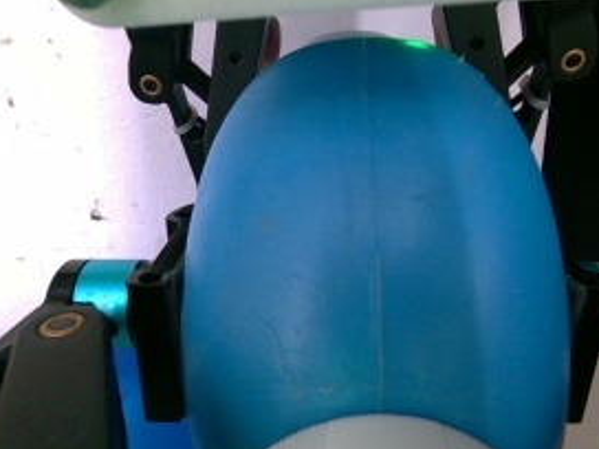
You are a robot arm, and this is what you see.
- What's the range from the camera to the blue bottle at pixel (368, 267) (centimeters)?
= 6
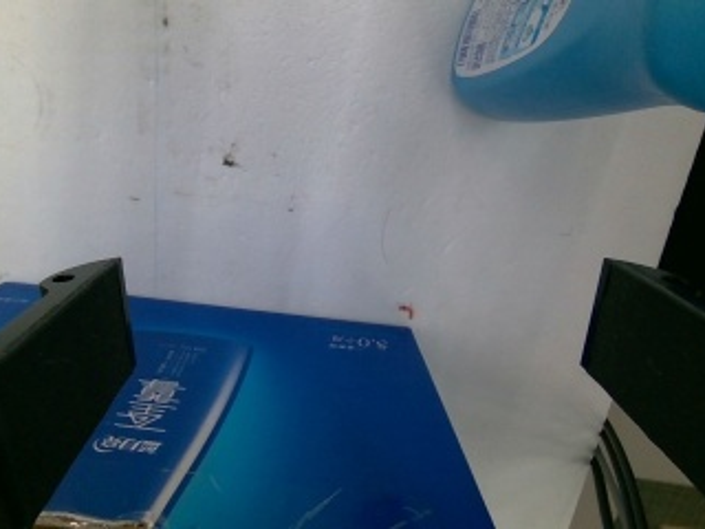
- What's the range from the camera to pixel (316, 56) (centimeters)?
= 24
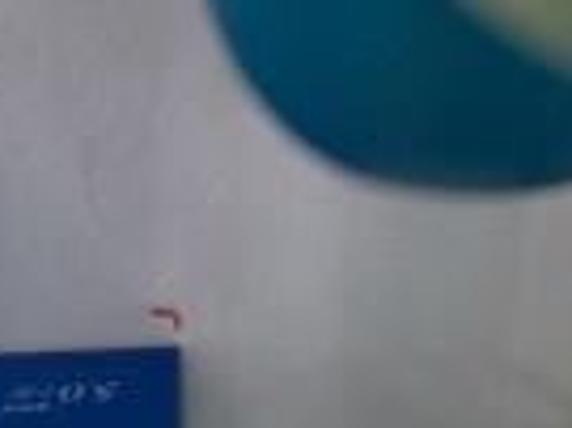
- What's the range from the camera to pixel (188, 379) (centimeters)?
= 30
